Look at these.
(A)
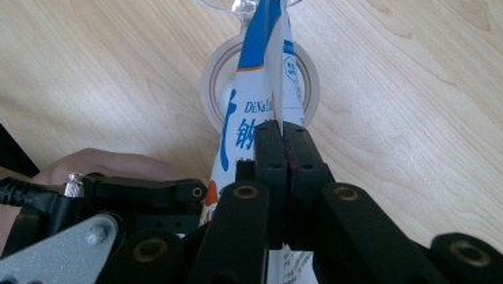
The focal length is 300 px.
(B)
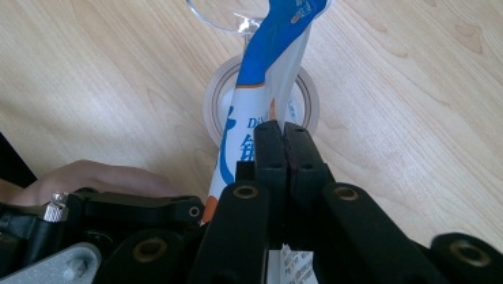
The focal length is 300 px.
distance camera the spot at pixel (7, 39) Maybe 11.5in.
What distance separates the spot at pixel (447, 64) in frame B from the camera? Roughly 11.5in.
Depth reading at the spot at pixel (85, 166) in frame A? Looks like 7.0in.
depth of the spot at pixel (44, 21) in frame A Estimated at 11.5in.
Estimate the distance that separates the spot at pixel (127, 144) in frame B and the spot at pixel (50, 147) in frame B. ~3.0in
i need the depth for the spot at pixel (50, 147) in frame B Close to 11.4in.
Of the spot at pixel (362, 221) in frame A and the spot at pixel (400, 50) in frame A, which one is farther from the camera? The spot at pixel (400, 50) in frame A is further away.
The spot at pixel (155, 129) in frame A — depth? The camera is 11.4in from the spot at pixel (155, 129) in frame A.
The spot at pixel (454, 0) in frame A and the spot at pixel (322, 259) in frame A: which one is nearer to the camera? It's the spot at pixel (322, 259) in frame A.
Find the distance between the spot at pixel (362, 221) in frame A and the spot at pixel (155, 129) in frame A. Somewhere around 10.1in.
